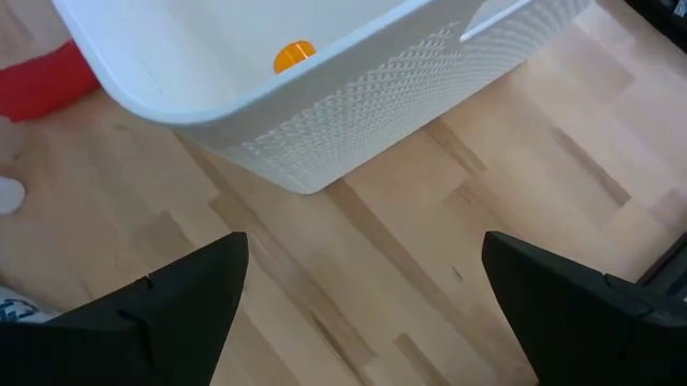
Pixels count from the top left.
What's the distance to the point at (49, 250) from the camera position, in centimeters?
28.5
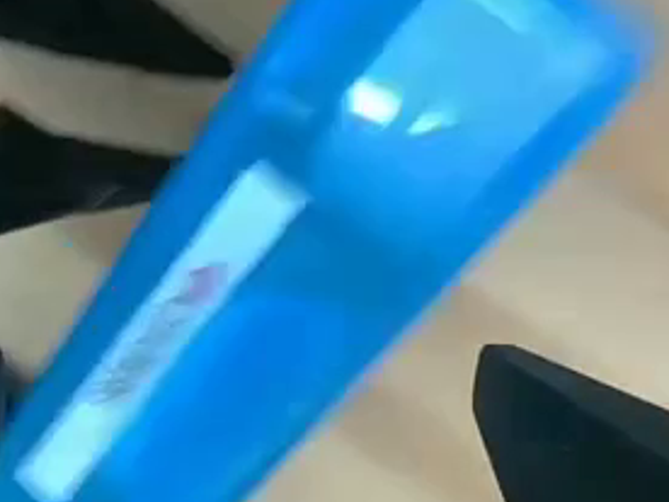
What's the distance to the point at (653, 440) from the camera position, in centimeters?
8.3
